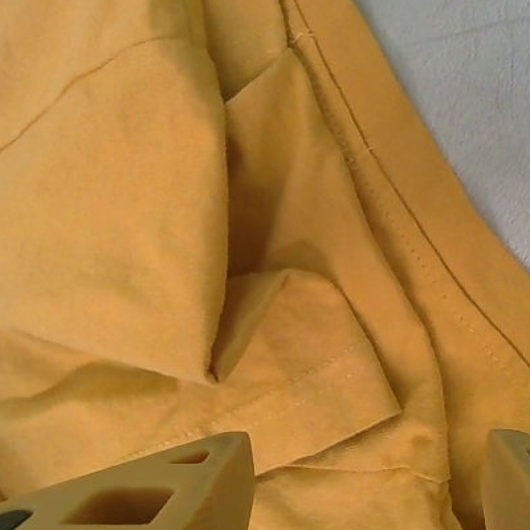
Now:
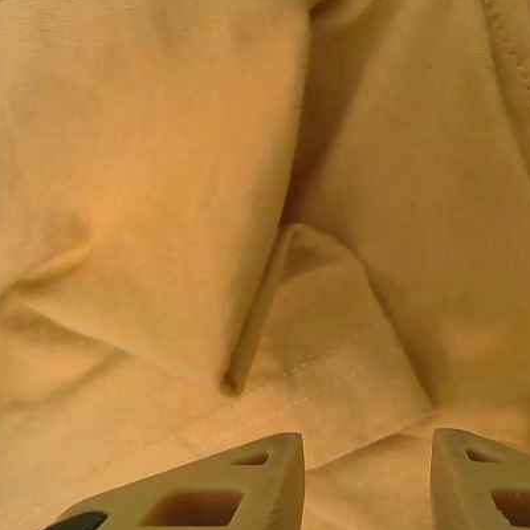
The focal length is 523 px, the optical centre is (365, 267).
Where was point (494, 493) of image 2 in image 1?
on the gripper
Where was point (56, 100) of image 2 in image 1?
[66, 252]
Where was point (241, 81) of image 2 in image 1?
[188, 233]
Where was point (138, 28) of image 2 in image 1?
[118, 203]
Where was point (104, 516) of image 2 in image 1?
on the gripper
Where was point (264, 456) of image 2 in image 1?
on the gripper
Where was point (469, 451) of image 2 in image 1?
on the gripper
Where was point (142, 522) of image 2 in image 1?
on the gripper
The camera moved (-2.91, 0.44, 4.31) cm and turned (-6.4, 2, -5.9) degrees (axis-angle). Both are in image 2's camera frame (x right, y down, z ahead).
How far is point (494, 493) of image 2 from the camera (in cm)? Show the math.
Match in image 1: it moves with the camera, so can't triangulate
Estimated depth ≈ 7.0 cm
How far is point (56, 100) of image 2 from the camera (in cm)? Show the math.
Match in image 1: (66, 252)
Lens distortion: small
With the camera's turn undone = (66, 252) rotated by (6.4, -2, 5.9) degrees = (43, 159)
Parallax in y = 159 - 100 = 59 px
Pixels from centre = 159 - 267 = -108 px
Depth = (focal length * move down - pixels from centre * move ahead) / parallax = (523 * 0.44 - (-108) * 4.31) / 59 = (230.12 - (-465.48)) / 59 = 695.6 / 59 = 11.8 cm
